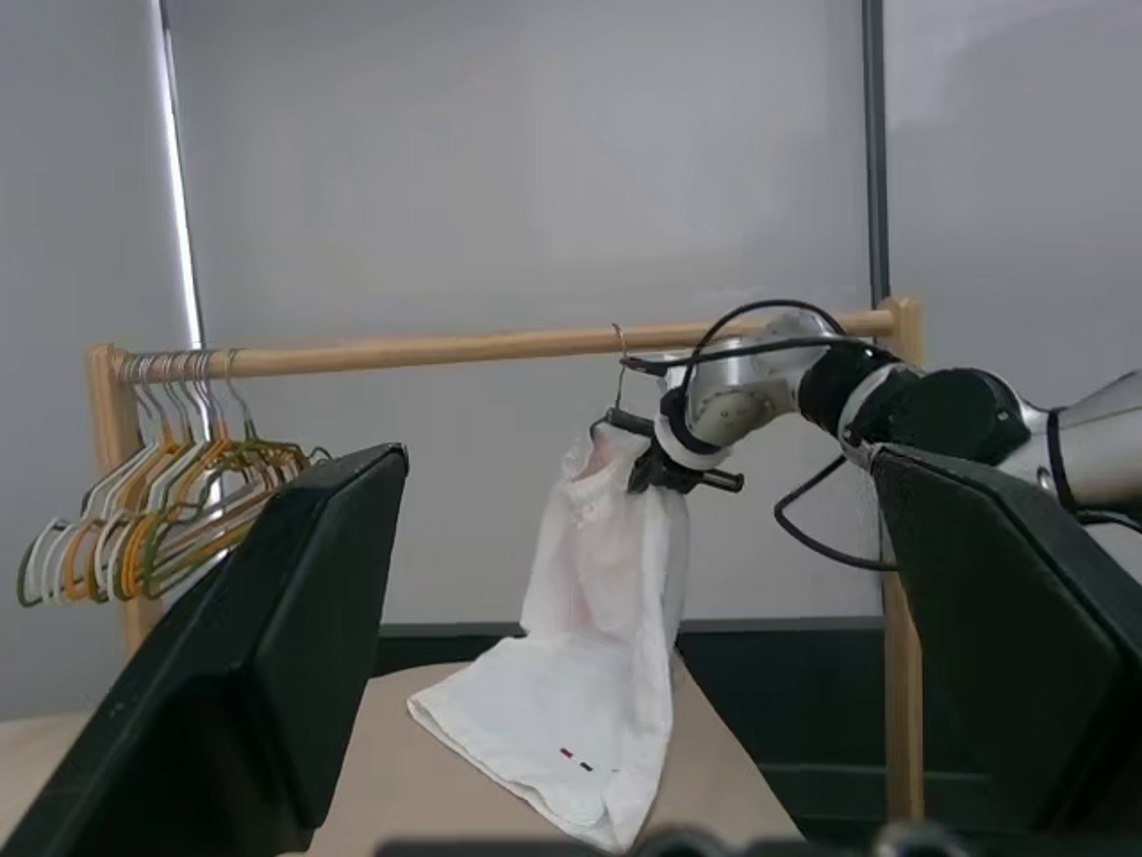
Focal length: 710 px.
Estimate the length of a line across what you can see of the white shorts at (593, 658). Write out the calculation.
True span ≈ 25.2 cm
Edge pixels: (509, 789), (687, 514)
Span in the image = √((687 − 509)² + (789 − 514)²) = 328 px
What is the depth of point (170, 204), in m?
1.25
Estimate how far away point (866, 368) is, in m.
0.41
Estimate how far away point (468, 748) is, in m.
0.53
